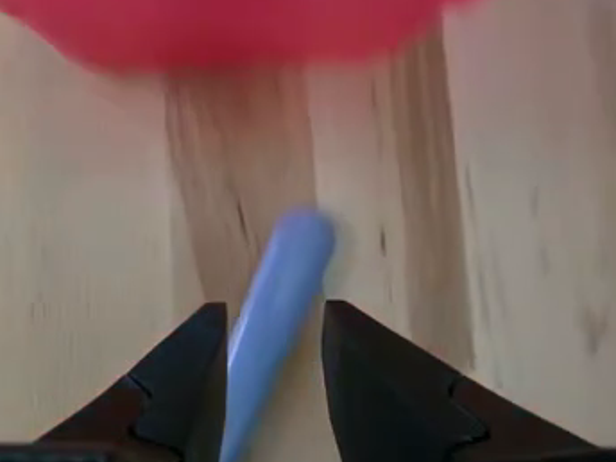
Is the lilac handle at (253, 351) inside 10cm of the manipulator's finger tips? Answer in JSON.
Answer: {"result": true}
